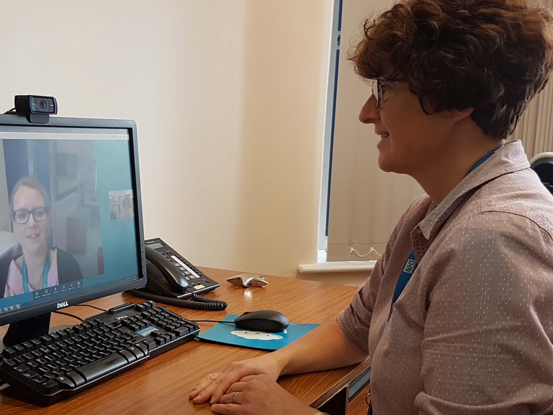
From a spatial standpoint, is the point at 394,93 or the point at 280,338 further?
the point at 280,338

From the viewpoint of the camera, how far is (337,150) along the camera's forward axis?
2825mm

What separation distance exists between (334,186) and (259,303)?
1.38 m

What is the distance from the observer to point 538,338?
0.75 metres

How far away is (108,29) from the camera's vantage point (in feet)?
5.74

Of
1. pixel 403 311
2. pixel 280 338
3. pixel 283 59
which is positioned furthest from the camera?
pixel 283 59

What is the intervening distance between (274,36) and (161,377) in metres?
1.77

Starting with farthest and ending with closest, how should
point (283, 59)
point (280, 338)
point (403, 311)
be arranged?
point (283, 59) > point (280, 338) > point (403, 311)

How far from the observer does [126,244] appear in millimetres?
1269

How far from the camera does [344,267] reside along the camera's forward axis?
2813 mm

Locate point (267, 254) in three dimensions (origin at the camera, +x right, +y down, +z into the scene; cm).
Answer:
(-4, 21, 260)

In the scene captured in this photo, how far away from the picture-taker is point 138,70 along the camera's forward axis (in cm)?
188

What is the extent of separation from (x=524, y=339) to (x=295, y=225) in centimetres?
192

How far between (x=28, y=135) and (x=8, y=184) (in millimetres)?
100

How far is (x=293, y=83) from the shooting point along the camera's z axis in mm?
2555

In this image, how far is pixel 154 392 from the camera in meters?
0.98

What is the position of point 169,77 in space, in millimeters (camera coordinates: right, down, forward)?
(-373, -452, 2022)

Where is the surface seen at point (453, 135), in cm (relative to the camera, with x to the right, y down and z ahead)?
(30, -12, 100)

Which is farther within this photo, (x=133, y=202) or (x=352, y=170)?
(x=352, y=170)

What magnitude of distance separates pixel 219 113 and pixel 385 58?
134cm

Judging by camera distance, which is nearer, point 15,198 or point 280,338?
point 15,198

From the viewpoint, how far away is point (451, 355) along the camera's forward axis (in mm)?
796

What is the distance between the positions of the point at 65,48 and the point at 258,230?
3.92 ft
